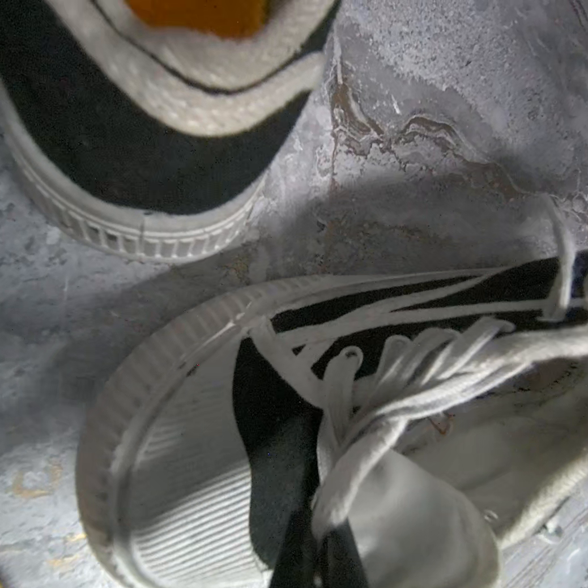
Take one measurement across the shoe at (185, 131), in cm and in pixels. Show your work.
Physical size ~ 6.8 cm
Edge pixels: (3, 131), (290, 131)
Size in the image = 290 - 3 = 287 px
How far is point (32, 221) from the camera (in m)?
0.12
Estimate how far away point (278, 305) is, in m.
0.14
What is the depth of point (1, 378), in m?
0.12
